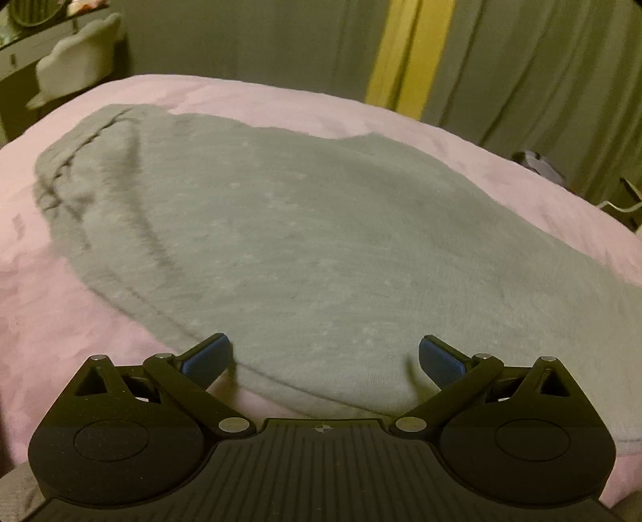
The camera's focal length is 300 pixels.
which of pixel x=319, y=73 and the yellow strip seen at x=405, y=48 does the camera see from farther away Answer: Pixel x=319, y=73.
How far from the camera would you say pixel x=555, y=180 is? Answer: 1.014 m.
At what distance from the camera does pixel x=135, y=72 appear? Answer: 1.124 m.
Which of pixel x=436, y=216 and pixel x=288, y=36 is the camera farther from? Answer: Pixel x=288, y=36.
